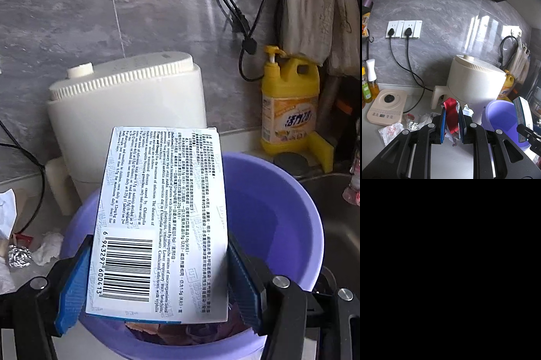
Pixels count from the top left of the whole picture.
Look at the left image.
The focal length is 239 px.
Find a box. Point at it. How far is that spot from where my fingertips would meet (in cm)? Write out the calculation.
Where the fingertips would meet: pixel (160, 240), depth ≈ 12.9 cm
Box: pixel (162, 215), depth ≈ 11.2 cm
Forward = object depth − fingertip depth = 11.2 − 12.9 = -1.7 cm
Right of the fingertips ≈ 0.1 cm
Down from the fingertips ≈ -1.7 cm
Distance = √(forward² + right² + down²) = √((-1.7)² + 0.1² + (-1.7)²) = 2.4 cm
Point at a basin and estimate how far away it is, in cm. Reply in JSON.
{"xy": [286, 219], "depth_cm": 18.0}
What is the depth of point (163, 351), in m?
0.093
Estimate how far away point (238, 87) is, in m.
0.471
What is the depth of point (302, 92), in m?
0.406
